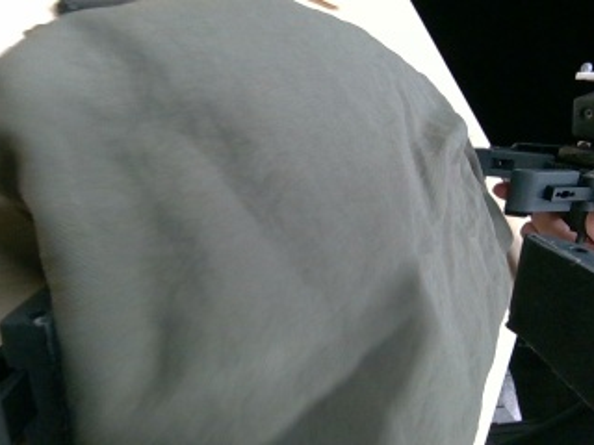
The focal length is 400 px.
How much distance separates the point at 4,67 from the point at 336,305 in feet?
0.241

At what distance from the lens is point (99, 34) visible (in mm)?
74

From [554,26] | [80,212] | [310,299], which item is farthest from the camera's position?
[554,26]

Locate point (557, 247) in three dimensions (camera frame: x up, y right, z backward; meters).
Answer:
(-0.005, 0.051, -0.077)

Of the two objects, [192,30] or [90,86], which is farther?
[192,30]

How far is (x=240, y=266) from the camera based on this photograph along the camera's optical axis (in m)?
0.074

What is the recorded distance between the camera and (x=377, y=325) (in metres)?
0.095

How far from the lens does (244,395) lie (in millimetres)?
68

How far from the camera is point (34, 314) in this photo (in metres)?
0.059

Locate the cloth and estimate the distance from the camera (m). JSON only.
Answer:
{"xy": [258, 230], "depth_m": 0.079}

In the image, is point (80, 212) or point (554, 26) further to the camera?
point (554, 26)

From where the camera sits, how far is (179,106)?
7.4 centimetres

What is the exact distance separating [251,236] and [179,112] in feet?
0.087

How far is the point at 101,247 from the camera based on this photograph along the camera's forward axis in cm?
6.1

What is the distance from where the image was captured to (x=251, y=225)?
0.078 metres

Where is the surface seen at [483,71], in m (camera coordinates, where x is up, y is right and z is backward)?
(0.448, 0.553, -1.185)

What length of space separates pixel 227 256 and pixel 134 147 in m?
0.025

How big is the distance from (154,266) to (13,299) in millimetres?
40
